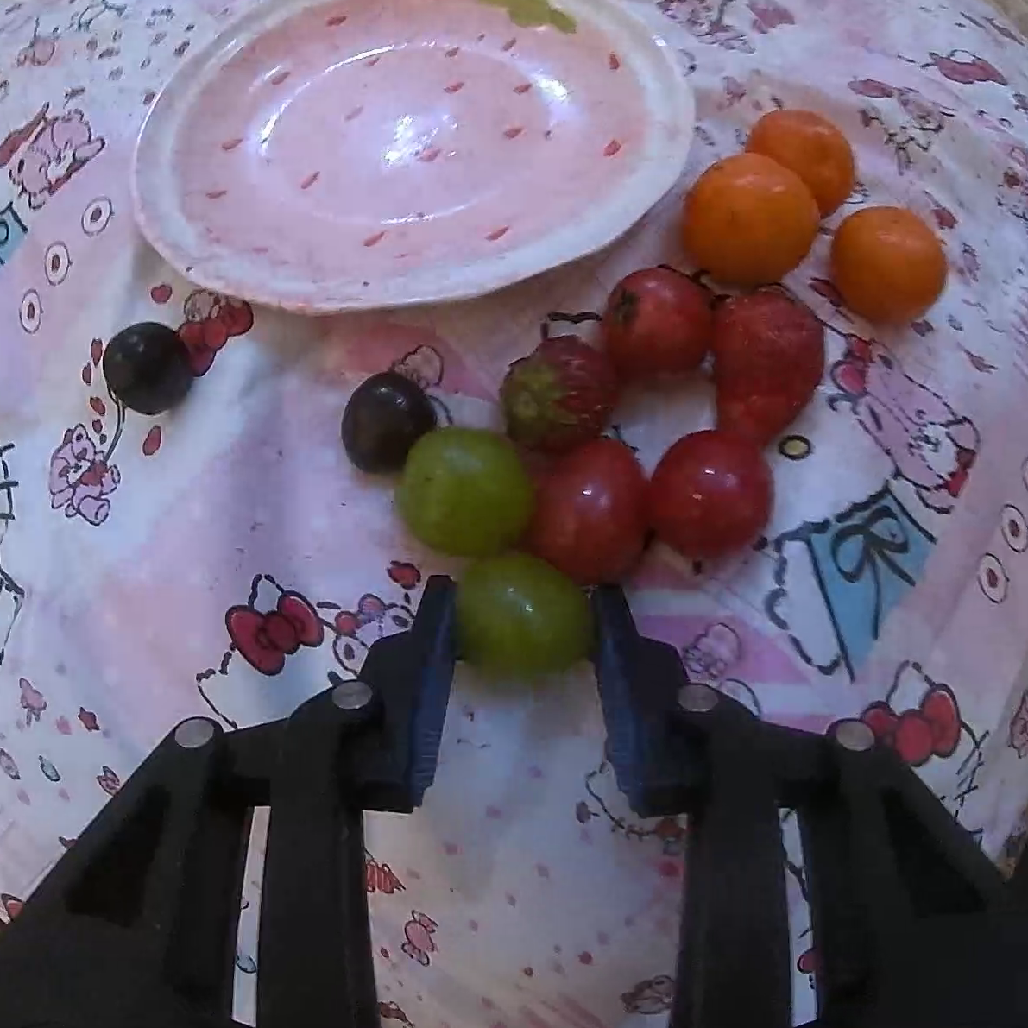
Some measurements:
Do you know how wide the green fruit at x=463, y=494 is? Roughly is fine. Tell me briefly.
The green fruit at x=463, y=494 has a width of 3 cm.

